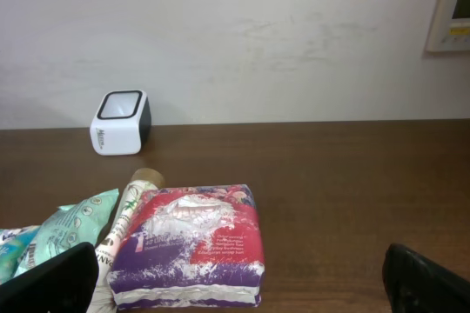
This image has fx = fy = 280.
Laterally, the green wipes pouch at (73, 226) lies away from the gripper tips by 6.8 inches left.
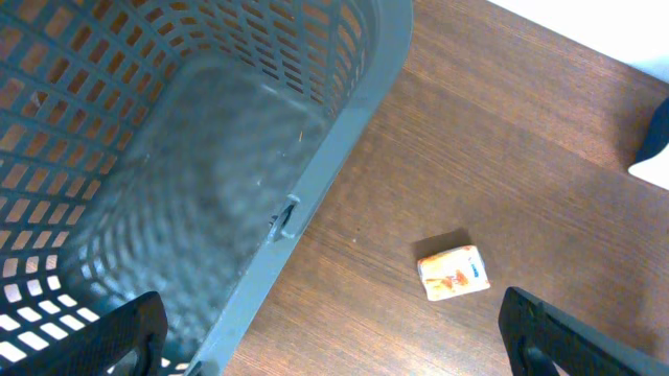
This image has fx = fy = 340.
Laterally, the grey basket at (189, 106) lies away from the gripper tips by 7.7 inches left.
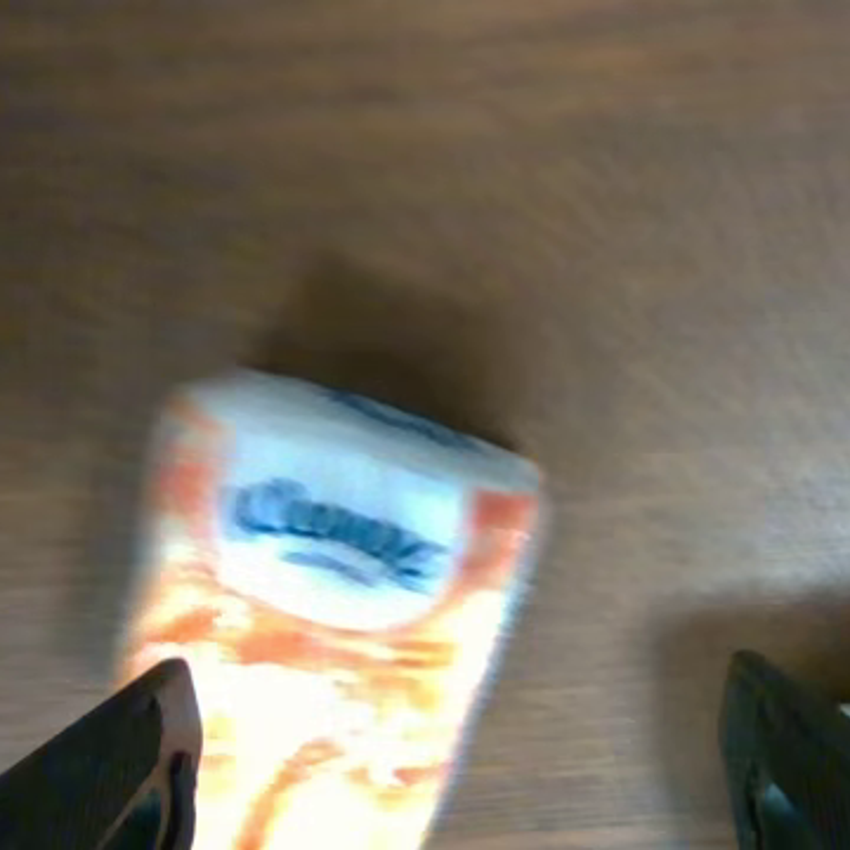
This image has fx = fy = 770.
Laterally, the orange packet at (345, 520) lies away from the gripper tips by 0.6 inches left.
